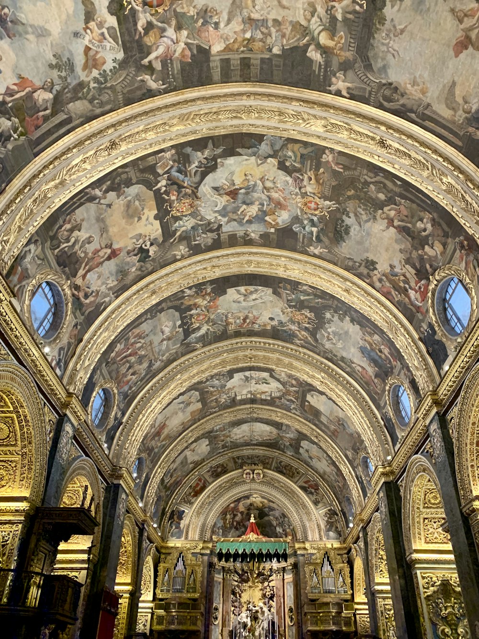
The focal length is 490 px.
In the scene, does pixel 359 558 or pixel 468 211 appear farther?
pixel 359 558

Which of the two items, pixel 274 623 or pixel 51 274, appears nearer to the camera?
pixel 51 274

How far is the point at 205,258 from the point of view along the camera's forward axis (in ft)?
54.5

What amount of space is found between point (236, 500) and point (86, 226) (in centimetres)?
2175

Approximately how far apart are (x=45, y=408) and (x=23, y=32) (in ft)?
28.6

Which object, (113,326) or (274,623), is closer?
(113,326)

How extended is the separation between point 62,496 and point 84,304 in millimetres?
5487

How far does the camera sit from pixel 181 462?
26.7m

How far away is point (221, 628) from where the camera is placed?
87.5 ft

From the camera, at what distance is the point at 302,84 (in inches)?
467

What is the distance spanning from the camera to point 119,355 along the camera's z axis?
1733cm

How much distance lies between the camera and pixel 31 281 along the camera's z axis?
12234mm

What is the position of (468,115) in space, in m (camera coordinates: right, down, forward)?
(4.75, -4.22, 10.19)

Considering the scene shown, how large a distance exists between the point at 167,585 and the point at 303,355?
14563mm

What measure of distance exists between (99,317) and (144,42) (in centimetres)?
802

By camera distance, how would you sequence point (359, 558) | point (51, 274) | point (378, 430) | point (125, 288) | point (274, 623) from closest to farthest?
point (51, 274)
point (125, 288)
point (378, 430)
point (359, 558)
point (274, 623)

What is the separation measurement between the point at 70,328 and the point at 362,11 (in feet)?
35.5

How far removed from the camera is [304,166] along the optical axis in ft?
44.8

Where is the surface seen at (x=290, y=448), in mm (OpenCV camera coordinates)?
(2903, 7389, 28266)

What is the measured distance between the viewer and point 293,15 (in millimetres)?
10500

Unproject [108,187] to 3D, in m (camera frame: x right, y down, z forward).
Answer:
(-3.48, -3.52, 13.13)

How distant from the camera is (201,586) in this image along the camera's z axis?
2573 centimetres

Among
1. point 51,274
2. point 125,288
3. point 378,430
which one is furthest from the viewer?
point 378,430
